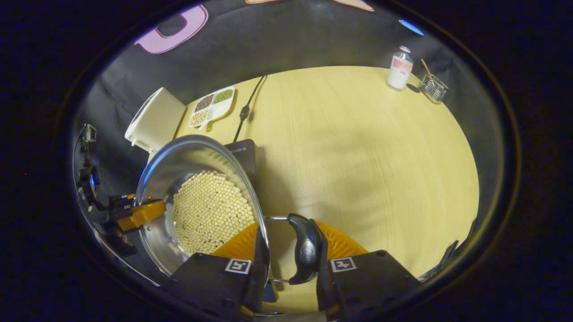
The point at [231, 147] is at a depth of 0.240 m.
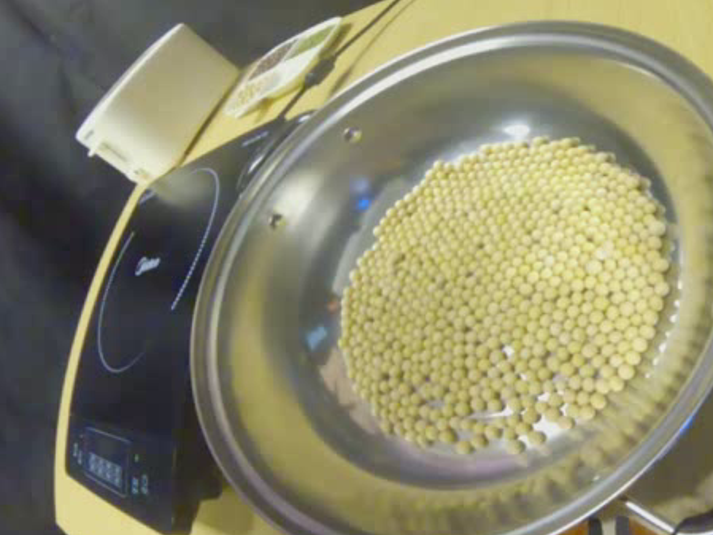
The point at [256, 504] is at a depth of 0.200 m.
